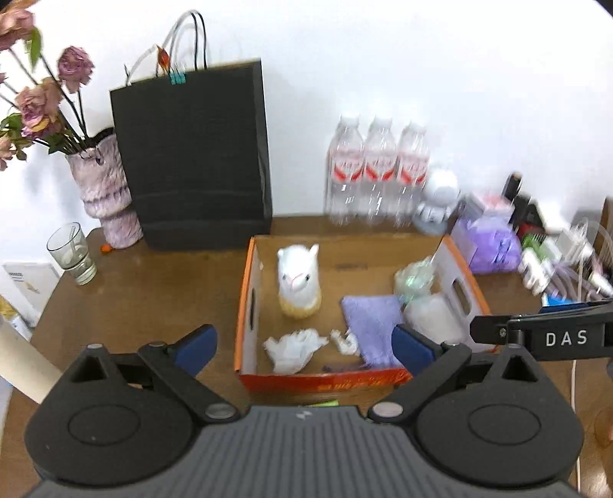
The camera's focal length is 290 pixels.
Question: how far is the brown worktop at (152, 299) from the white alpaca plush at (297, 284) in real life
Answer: 26.8 centimetres

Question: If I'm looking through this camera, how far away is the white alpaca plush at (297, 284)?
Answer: 33.1 centimetres

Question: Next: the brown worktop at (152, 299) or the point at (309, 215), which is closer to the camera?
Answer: the brown worktop at (152, 299)

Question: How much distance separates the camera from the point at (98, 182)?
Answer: 40.3 centimetres

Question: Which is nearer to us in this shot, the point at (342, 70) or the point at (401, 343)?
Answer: the point at (401, 343)

